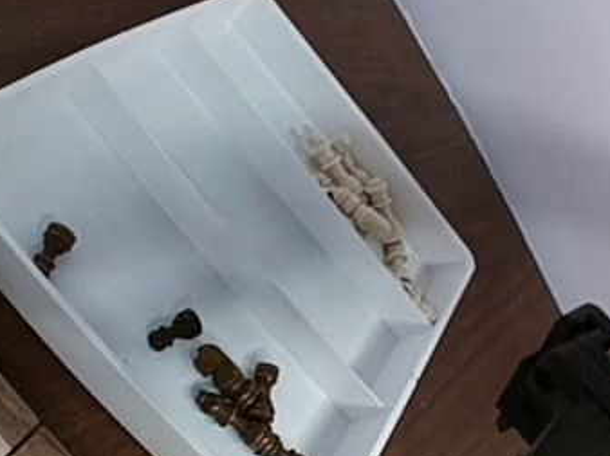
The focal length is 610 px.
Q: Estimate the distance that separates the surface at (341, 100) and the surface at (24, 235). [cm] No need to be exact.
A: About 24 centimetres.
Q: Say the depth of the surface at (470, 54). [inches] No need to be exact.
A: About 26 inches.
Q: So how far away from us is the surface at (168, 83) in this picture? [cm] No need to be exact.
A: About 37 centimetres.
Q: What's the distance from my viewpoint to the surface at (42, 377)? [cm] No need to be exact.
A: About 26 centimetres.
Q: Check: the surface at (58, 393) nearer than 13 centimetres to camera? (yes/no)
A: No.
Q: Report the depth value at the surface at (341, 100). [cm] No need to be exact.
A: About 43 centimetres.
